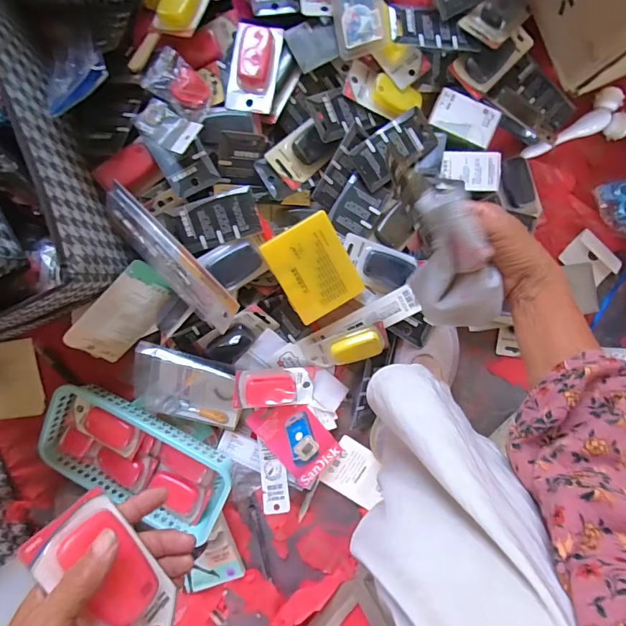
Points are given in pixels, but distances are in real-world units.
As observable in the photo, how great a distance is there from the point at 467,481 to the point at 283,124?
0.461 m

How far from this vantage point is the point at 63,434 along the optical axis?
0.566 metres

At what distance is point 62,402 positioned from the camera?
21.39 inches

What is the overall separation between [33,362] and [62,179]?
12.25 inches

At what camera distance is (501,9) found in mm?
471

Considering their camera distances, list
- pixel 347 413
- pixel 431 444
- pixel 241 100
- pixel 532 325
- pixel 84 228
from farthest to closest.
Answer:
1. pixel 347 413
2. pixel 241 100
3. pixel 84 228
4. pixel 532 325
5. pixel 431 444

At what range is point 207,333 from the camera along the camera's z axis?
21.32 inches

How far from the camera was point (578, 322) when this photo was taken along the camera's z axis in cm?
34.0

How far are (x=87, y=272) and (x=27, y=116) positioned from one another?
16.5 cm

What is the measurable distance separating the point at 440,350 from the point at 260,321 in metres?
0.246

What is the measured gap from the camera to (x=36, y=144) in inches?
15.86

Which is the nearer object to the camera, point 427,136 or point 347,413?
point 427,136

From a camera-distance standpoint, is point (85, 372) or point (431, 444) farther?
point (85, 372)

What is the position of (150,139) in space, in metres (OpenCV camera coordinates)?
(-0.192, -0.204, 0.468)

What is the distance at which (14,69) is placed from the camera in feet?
1.362

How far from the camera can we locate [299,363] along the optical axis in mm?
540

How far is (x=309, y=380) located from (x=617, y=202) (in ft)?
1.562

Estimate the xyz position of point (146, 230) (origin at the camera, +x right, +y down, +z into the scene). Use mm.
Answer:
(-197, -97, 470)

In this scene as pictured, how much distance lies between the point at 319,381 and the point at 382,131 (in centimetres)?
33.7

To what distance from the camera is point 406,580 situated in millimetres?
229

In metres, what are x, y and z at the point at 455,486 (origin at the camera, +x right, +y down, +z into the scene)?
(0.094, 0.115, 0.263)

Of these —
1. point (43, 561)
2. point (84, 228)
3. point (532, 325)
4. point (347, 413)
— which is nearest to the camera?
point (43, 561)

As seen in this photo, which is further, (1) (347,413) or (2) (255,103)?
(1) (347,413)
